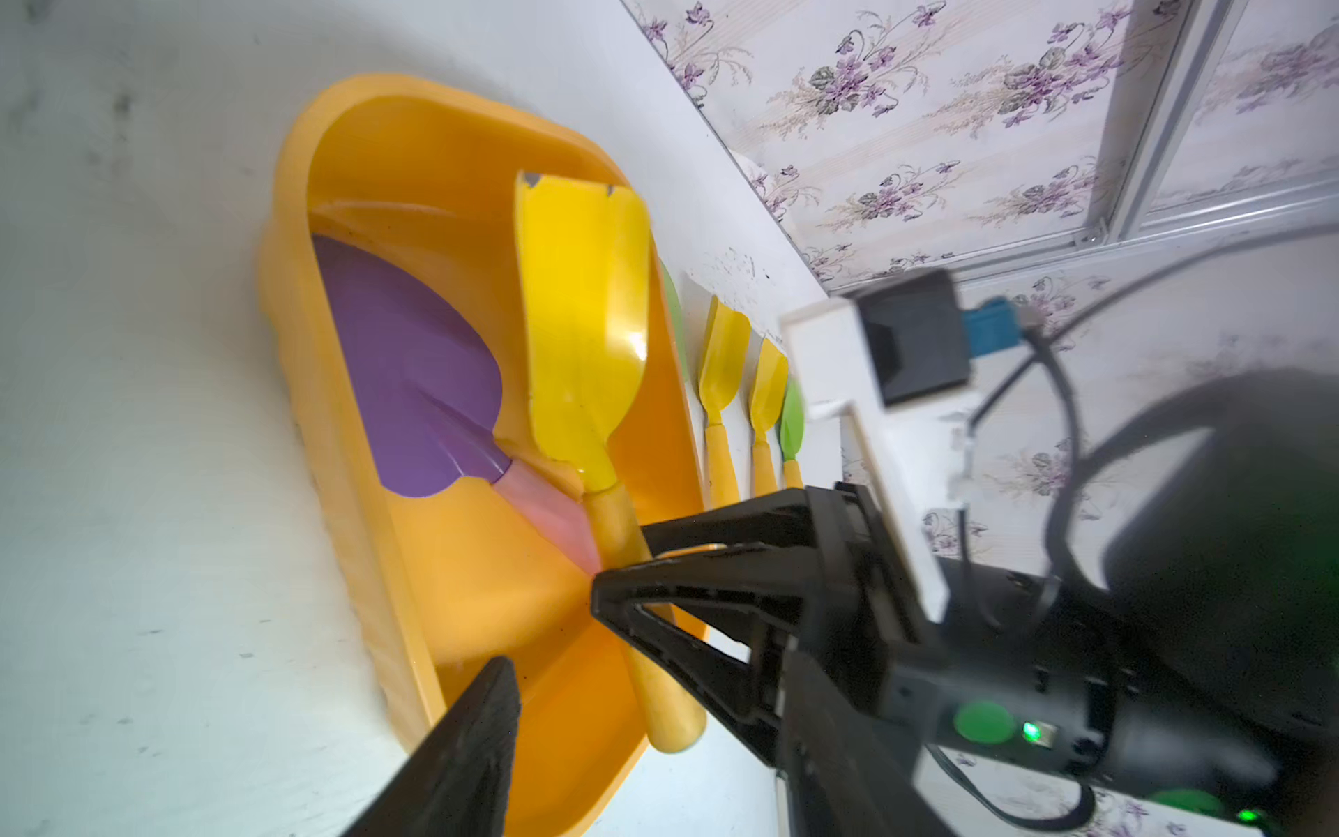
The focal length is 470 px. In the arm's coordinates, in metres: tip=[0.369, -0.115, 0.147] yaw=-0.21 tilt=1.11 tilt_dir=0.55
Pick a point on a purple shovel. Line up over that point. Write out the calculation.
Purple shovel: at (425, 376)
Spot straight below the gripper: (357, 607)
Gap right in the image ≈ 0.015 m
Gap up in the image ≈ 0.083 m
Image right, in the arm's axes = (cos(yaw), sin(yaw)) = (cos(-0.21), sin(-0.21)) = (0.978, -0.208)
Image up, in the arm's axes = (-sin(yaw), cos(yaw)) = (0.208, 0.978)
Move = gap right × image right + gap up × image up = 0.015 × (0.978, -0.208) + 0.083 × (0.208, 0.978) = (0.032, 0.078) m
Goal = tip + move = (0.369, -0.115) + (0.032, 0.078) = (0.401, -0.037) m
Distance to move = √(0.032² + 0.078²) = 0.084 m
Lined up to begin with (within 0.02 m)? 0.084 ≥ 0.02, so no
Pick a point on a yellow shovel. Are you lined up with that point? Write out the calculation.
Yellow shovel: at (583, 224)
Spot straight below the gripper: (357, 607)
Gap right in the image ≈ 0.006 m
Gap up in the image ≈ 0.109 m
Image right, in the arm's axes = (cos(yaw), sin(yaw)) = (cos(-0.21), sin(-0.21)) = (0.978, -0.208)
Image up, in the arm's axes = (-sin(yaw), cos(yaw)) = (0.208, 0.978)
Move = gap right × image right + gap up × image up = 0.006 × (0.978, -0.208) + 0.109 × (0.208, 0.978) = (0.029, 0.105) m
Goal = tip + move = (0.369, -0.115) + (0.029, 0.105) = (0.398, -0.010) m
Distance to move = √(0.029² + 0.105²) = 0.109 m
Lined up (within 0.02 m)? 0.109 ≥ 0.02, so no
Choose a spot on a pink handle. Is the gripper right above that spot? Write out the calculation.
Pink handle: at (546, 507)
Spot straight below the gripper: (357, 607)
Gap right in the image ≈ 0.068 m
Gap up in the image ≈ 0.034 m
Image right, in the arm's axes = (cos(yaw), sin(yaw)) = (cos(-0.21), sin(-0.21)) = (0.978, -0.208)
Image up, in the arm's axes = (-sin(yaw), cos(yaw)) = (0.208, 0.978)
Move = gap right × image right + gap up × image up = 0.068 × (0.978, -0.208) + 0.034 × (0.208, 0.978) = (0.074, 0.019) m
Goal = tip + move = (0.369, -0.115) + (0.074, 0.019) = (0.443, -0.096) m
Distance to move = √(0.074² + 0.019²) = 0.076 m
Lined up (within 0.02 m)? 0.076 ≥ 0.02, so no
